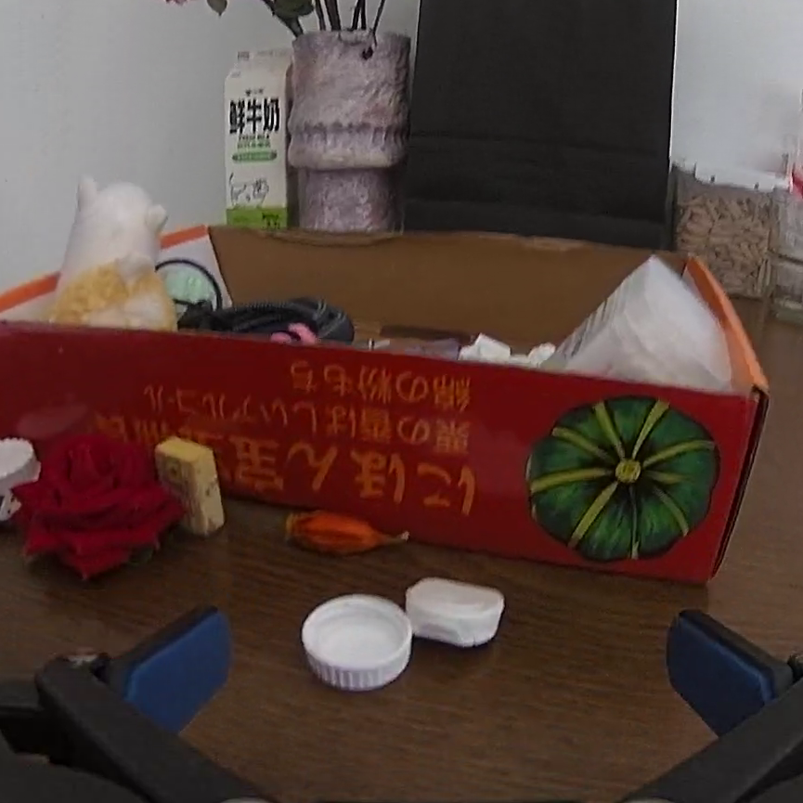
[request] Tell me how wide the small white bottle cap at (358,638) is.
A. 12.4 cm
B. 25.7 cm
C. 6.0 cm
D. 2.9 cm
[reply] D. 2.9 cm
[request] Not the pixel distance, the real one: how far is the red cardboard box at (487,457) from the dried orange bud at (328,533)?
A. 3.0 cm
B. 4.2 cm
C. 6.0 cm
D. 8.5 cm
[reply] C. 6.0 cm
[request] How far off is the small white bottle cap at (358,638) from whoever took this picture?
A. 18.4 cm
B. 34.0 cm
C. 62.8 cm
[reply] A. 18.4 cm
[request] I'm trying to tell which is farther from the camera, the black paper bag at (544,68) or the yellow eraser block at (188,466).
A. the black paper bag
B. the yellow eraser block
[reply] A. the black paper bag
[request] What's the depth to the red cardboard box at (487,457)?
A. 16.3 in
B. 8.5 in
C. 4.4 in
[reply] B. 8.5 in
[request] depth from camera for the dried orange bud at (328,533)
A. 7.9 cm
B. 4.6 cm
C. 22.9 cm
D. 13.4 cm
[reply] C. 22.9 cm
